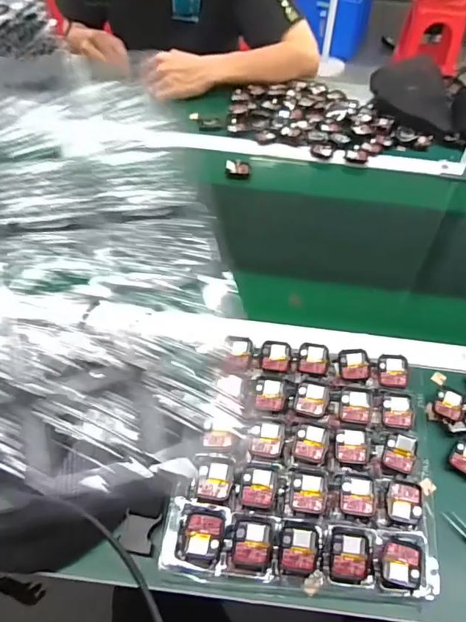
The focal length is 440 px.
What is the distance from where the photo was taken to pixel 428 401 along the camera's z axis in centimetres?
50.2

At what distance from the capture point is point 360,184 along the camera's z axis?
87.3 centimetres

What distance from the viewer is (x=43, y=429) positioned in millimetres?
221

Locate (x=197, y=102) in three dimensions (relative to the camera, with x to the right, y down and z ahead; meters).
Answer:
(-0.066, -0.420, 0.995)

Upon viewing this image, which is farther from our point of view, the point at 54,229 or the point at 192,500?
the point at 192,500

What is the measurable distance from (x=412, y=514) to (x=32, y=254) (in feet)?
1.31

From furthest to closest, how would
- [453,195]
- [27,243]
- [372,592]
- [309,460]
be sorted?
[453,195] > [309,460] > [372,592] > [27,243]

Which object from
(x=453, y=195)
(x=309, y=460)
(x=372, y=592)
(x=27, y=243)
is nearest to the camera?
(x=27, y=243)

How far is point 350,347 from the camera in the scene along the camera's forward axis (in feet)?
1.76

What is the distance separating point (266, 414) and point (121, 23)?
3.908 feet

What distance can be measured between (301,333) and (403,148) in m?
0.54

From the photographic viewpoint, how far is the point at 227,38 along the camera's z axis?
3.983ft

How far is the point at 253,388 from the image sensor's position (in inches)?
19.83

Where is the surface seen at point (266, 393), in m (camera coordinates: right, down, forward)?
(0.040, 0.098, 0.500)

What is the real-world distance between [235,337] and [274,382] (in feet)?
0.26

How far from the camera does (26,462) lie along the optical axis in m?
0.21

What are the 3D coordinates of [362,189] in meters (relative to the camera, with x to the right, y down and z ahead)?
(0.256, -0.231, 0.878)

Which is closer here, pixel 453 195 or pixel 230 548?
pixel 230 548

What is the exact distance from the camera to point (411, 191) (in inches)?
34.38

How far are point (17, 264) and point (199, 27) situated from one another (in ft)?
3.74

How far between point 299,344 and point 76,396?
0.35 meters

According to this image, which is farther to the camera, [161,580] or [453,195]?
[453,195]

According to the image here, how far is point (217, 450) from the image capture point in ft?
1.49
